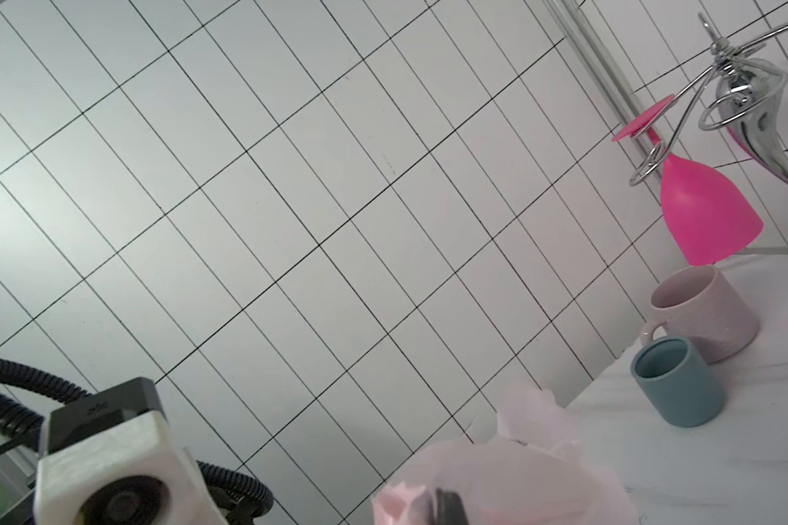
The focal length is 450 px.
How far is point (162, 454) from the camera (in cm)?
12.6
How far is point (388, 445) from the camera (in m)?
0.70
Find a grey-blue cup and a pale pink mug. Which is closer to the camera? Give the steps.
Grey-blue cup: pixel (676, 380), depth ≈ 49.2 cm
Pale pink mug: pixel (699, 308), depth ≈ 54.7 cm
Depths: 49.2 < 54.7
Answer: grey-blue cup
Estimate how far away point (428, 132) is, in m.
0.71
